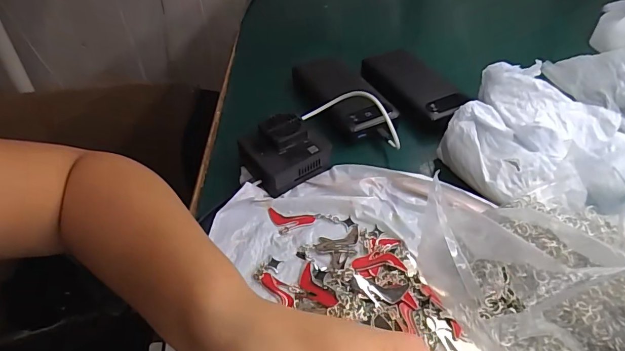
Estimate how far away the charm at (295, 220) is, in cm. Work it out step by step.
Edges: (267, 211), (315, 220)
Actual size ≈ 4.7 cm
Size in the image = sqrt((315 - 267)^2 + (220 - 211)^2) = 49 px
Focal length ≈ 400 px
Distance from the camera = focal length * actual size / size in the image = 400 * 4.7 / 49 = 38.4 cm
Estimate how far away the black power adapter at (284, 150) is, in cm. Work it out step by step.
Edges: (253, 176), (325, 137)
Actual size ≈ 8.6 cm
Size in the image = sqrt((325 - 253)^2 + (176 - 137)^2) = 82 px
Distance from the camera = focal length * actual size / size in the image = 400 * 8.6 / 82 = 42.0 cm
